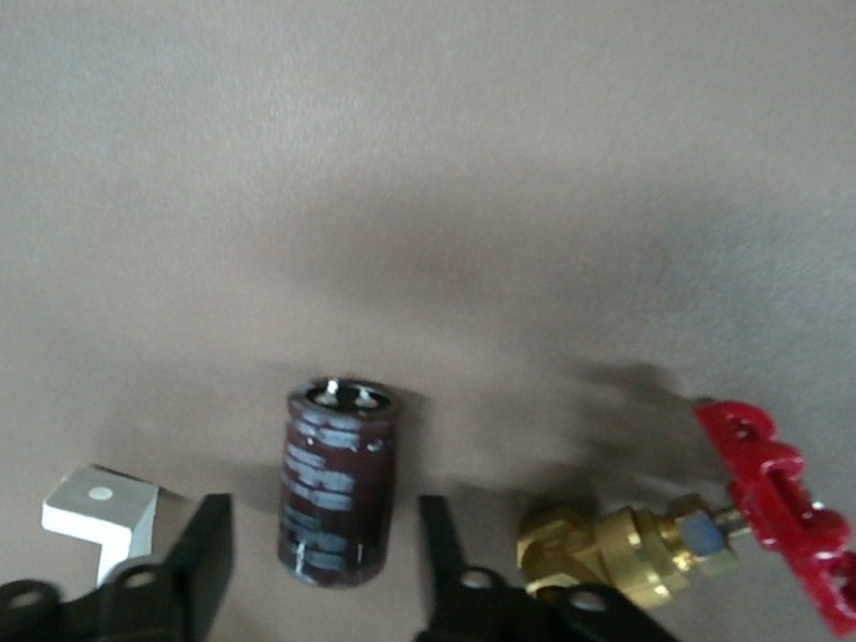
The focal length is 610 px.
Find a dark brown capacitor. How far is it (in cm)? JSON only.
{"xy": [339, 475], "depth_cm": 14.5}
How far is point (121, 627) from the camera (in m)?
0.095
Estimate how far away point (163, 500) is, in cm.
18.4
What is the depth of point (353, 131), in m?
0.155
